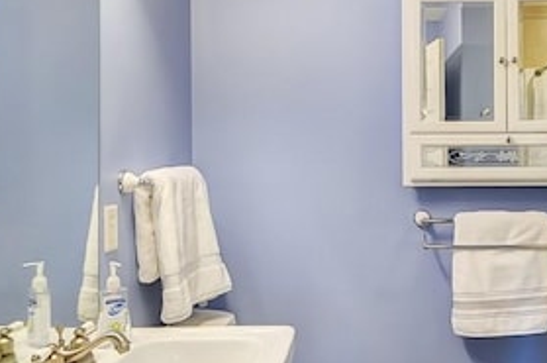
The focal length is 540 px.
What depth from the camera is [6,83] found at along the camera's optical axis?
1124mm

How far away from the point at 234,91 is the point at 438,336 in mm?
1243

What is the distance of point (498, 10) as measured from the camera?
6.07 ft

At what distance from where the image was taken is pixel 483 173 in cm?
187

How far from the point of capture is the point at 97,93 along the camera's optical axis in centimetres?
146

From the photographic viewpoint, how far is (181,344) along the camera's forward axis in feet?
4.47

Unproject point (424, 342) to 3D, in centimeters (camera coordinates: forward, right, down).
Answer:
(204, 60, 62)

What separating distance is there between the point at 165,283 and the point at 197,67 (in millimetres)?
896

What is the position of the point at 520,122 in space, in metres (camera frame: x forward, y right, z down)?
(1.84, 0.91, -0.21)

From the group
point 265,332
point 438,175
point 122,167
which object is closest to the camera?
point 265,332

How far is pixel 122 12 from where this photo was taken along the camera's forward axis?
5.29 feet

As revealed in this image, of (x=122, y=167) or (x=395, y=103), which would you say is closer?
(x=122, y=167)

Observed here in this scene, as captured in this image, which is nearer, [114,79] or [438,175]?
[114,79]

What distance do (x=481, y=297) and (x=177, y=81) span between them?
1.36 metres

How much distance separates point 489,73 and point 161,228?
1249mm

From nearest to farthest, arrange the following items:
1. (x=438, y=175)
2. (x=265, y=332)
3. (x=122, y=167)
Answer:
(x=265, y=332) → (x=122, y=167) → (x=438, y=175)

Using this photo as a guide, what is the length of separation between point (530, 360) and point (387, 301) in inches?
23.5

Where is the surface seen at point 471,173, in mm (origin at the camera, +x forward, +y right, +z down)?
(1879, 732, -29)

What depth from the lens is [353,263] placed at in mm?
2079

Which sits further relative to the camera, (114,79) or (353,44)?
(353,44)

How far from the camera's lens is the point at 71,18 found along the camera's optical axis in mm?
1333

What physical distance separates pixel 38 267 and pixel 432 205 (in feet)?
4.45

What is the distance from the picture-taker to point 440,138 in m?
1.90
